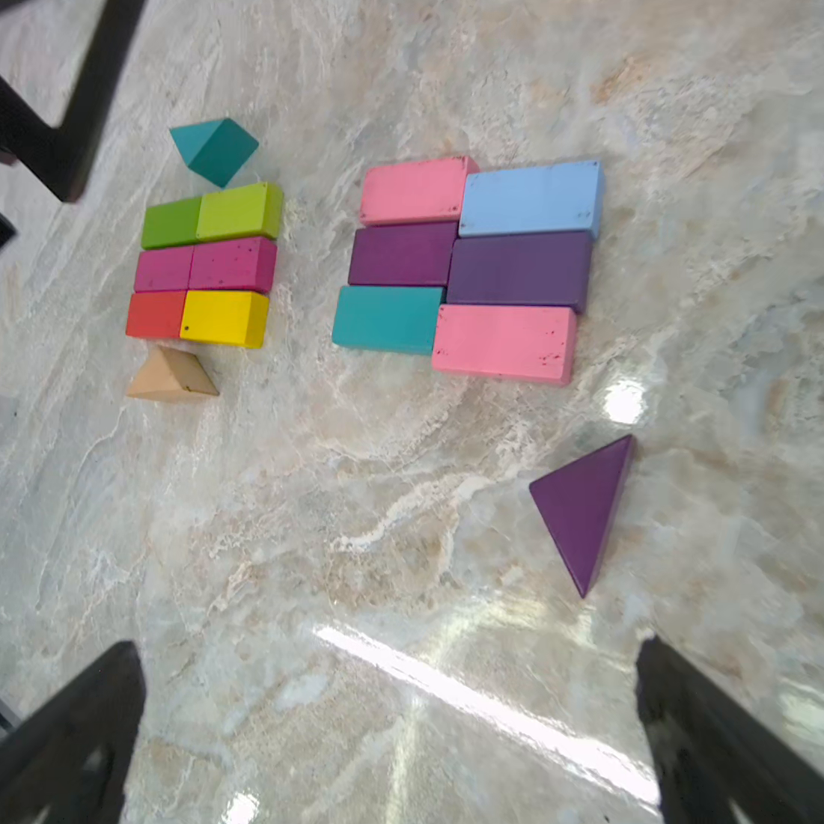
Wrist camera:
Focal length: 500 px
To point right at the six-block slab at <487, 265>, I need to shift 4.0 cm right and 2.8 cm up.
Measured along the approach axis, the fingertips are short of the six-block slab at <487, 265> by 16.8 cm.
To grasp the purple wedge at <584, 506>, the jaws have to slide right.
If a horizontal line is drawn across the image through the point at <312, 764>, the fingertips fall above it.
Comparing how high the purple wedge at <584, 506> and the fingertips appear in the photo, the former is higher.
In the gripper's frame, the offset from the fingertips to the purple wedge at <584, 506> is 6.7 cm right, 3.3 cm down and 8.3 cm forward.
